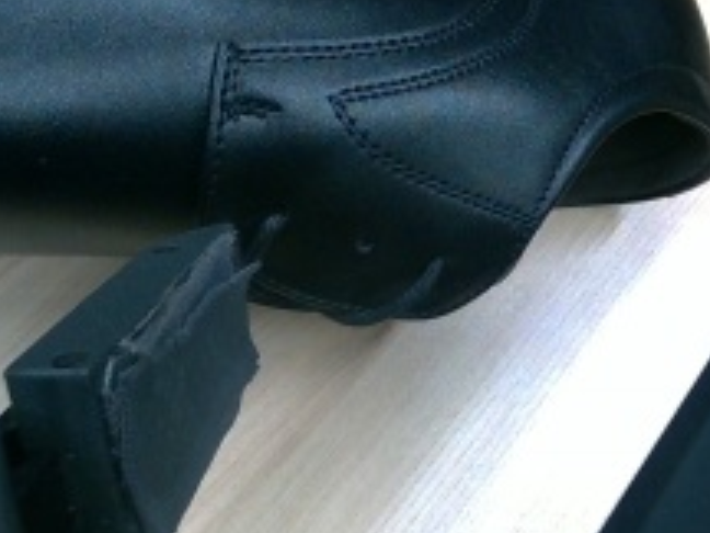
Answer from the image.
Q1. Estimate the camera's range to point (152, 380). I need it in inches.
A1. Its depth is about 3.1 inches.

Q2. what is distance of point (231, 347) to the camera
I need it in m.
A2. Looks like 0.101 metres.

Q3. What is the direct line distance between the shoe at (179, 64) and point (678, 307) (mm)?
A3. 177 millimetres

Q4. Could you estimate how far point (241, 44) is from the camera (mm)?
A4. Maybe 138 millimetres.

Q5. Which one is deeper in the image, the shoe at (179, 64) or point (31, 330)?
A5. Point (31, 330), by depth.

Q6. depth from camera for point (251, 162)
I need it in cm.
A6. The camera is 13.9 centimetres from point (251, 162).

